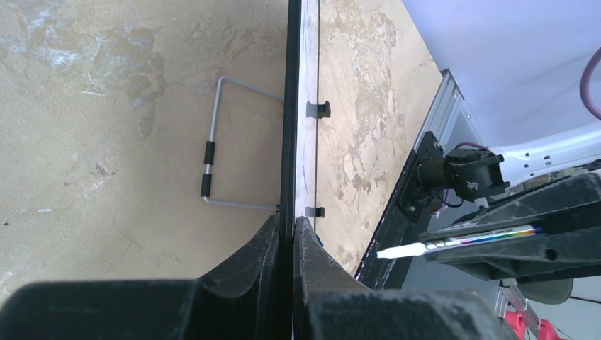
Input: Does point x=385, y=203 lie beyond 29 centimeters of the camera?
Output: Yes
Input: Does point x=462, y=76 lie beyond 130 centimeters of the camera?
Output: No
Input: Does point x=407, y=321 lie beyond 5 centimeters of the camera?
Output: No
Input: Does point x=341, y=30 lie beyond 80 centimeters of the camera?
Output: No
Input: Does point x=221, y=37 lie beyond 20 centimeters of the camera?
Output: Yes
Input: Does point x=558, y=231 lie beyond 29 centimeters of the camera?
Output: No
